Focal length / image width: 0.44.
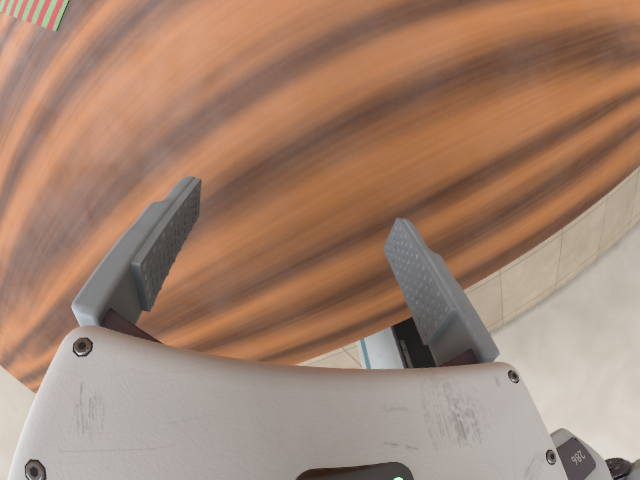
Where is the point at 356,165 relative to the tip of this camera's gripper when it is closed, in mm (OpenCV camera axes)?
(33, -32, 19)

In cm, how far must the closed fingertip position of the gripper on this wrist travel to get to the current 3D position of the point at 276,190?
3.4

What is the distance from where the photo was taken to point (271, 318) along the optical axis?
0.761 ft

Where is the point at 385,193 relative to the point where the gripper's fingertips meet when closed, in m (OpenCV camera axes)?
(0.053, -0.017, 0.031)

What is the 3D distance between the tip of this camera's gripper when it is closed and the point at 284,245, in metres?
0.051

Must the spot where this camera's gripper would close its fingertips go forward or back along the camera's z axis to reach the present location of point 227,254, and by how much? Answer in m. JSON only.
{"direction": "forward", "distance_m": 0.046}

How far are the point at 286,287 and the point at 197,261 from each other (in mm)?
71

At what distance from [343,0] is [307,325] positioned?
24.3 centimetres

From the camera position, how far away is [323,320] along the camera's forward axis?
0.239m

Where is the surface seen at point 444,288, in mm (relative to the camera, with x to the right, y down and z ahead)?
(50, 19, 103)

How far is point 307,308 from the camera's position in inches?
8.99

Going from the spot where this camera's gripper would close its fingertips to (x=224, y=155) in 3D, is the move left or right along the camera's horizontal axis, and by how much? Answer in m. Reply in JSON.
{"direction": "left", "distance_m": 0.045}

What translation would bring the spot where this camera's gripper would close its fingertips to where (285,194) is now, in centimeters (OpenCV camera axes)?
(-1.0, -1.6, 2.6)

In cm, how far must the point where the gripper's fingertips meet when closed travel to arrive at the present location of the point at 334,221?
4.4

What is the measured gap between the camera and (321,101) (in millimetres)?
141

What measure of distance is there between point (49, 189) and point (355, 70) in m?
0.238

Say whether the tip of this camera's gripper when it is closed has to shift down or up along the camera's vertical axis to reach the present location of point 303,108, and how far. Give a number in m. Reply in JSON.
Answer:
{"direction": "up", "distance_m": 0.060}

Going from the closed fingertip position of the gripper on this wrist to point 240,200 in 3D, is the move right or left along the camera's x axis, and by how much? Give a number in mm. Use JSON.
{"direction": "left", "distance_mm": 39}

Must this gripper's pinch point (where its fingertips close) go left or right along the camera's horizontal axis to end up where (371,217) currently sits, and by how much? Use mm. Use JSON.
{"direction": "right", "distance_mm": 46}

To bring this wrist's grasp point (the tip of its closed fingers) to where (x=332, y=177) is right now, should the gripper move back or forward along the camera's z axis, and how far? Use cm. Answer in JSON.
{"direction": "forward", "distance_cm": 2.2}
